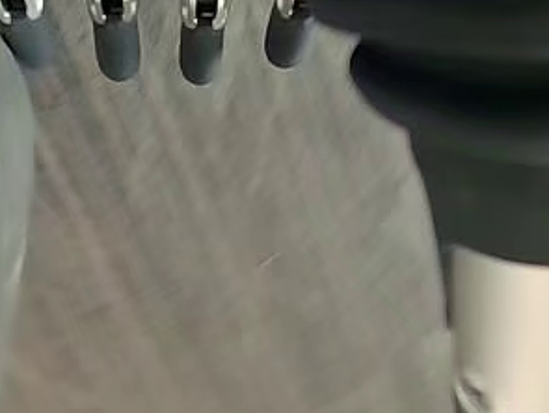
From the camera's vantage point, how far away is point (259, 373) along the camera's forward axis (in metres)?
0.792

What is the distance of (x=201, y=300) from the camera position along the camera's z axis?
730 millimetres

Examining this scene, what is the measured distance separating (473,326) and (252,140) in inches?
25.11

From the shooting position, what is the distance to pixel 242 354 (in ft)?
2.538

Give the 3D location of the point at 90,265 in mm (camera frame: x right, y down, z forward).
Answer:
(-217, 69, 662)

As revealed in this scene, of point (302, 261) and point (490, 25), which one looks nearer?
point (490, 25)

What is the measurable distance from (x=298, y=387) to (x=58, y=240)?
0.398m

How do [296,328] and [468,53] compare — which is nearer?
[468,53]

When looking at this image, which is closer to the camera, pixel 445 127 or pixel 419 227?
pixel 445 127

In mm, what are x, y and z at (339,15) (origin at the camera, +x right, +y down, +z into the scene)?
(7, -20, 65)

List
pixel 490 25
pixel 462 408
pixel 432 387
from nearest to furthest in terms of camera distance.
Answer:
1. pixel 490 25
2. pixel 462 408
3. pixel 432 387

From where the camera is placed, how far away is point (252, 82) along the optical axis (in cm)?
68.5

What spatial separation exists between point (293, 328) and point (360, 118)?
0.290m

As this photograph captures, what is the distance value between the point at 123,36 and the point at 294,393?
2.325 ft

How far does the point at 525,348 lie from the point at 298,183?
2.205 ft

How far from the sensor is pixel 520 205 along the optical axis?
61mm

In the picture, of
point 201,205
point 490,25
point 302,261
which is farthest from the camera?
point 302,261

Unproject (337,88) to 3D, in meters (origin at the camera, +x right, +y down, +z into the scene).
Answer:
(0.074, -0.143, 0.731)

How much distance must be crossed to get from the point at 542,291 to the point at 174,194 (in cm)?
63.4

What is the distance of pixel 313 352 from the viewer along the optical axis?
2.683 ft

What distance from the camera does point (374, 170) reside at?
78.1cm

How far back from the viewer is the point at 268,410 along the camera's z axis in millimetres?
813

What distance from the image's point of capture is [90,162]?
0.634 m
